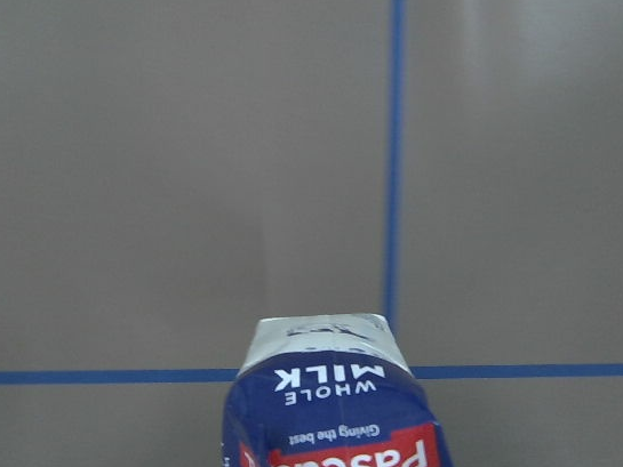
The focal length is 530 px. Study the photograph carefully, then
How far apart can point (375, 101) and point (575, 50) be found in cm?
17.2

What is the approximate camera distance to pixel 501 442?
1.405 feet

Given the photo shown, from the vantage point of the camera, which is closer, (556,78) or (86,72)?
(86,72)

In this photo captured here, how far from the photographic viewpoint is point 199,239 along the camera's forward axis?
0.416m

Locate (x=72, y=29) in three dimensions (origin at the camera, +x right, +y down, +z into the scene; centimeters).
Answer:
(-18.8, -16.1, 41.4)

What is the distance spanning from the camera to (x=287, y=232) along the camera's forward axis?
421 millimetres

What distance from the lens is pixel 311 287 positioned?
0.421 metres

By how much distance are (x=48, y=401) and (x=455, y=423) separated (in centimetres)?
31.9

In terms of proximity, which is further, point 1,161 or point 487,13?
point 487,13

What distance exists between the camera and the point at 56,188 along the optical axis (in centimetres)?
40.9

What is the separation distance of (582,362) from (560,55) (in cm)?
25.2

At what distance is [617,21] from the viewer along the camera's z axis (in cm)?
44.5

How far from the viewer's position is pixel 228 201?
1.372 feet

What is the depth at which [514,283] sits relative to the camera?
17.02 inches

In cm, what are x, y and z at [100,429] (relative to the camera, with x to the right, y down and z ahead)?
(-16.4, 15.2, 40.7)

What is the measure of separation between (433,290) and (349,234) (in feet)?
0.267

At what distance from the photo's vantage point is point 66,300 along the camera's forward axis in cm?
40.8

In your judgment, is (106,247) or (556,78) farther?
(556,78)

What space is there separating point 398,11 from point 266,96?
0.417ft

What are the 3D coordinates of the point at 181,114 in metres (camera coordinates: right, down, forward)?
(-0.103, -0.094, 0.417)

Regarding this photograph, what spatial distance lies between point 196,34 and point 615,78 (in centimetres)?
34.5
